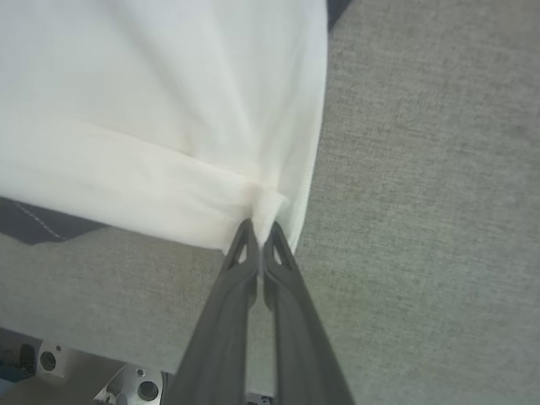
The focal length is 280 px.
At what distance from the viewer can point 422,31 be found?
101 mm

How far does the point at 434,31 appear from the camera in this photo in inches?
3.97

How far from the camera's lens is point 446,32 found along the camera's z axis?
10.1 centimetres

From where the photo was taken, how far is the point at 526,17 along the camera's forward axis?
0.100 meters

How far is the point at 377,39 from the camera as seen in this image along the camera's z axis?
0.332ft
